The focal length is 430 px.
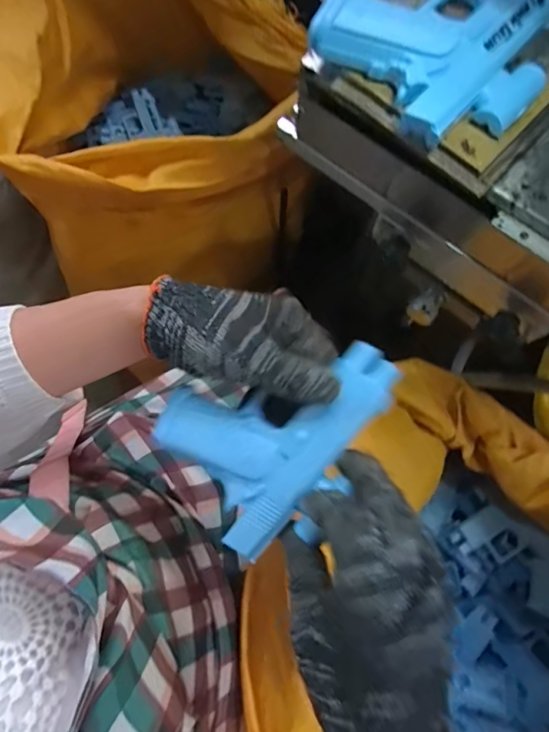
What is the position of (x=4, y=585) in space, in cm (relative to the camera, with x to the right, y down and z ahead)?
(-14.3, 11.5, 23.1)

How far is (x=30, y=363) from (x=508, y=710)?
62.6 cm

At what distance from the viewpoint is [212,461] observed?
270 millimetres

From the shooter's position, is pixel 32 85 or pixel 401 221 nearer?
pixel 401 221

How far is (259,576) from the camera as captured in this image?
1.349 feet

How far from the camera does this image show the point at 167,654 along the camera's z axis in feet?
0.988

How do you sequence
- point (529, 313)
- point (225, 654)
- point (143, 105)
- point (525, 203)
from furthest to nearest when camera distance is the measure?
point (143, 105) → point (225, 654) → point (529, 313) → point (525, 203)

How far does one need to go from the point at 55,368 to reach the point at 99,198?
0.925ft

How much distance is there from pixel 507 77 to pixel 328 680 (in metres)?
0.331

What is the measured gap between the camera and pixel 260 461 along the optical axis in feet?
0.855

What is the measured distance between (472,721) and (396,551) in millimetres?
466

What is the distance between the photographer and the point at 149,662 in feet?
0.905

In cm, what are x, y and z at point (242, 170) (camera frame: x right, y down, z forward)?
(-3.6, -22.0, 46.7)

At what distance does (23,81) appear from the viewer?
0.494m

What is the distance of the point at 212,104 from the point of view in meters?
0.778

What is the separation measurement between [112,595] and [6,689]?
0.102 metres

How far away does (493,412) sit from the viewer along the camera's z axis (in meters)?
0.468

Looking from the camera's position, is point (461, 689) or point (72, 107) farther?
point (72, 107)

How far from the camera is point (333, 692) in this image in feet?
0.667

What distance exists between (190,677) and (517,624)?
1.485 feet

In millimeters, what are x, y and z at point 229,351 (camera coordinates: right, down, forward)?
(-25, -8, 238)

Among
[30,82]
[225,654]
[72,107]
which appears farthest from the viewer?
[72,107]

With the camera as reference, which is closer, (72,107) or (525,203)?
(525,203)
